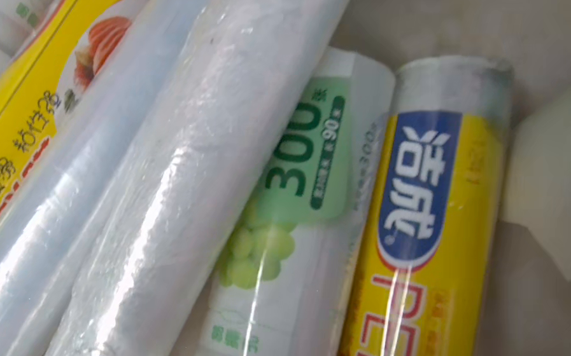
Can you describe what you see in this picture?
I see several plastic-wrapped rolls lying at an angle, including clear ones, a white one with green print and a yellow one with a blue label, with yellow packaging showing food pictures at the upper left.
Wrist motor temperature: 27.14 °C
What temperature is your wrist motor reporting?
My wrist motor is reporting 27.14 °C.
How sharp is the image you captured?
It is somewhat soft and blurry, though the larger printing can still be read.
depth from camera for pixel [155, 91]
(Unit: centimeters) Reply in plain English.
Somewhere near 16.4 centimeters.
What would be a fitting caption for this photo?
Rolls of plastic wrap and bags lying side by side in colourful packaging.
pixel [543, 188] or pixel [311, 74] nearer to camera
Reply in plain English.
Pretty sure it's pixel [311, 74].
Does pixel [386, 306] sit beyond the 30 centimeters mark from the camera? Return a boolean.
false
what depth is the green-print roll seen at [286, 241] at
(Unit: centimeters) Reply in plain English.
I'd say 15.6 centimeters.
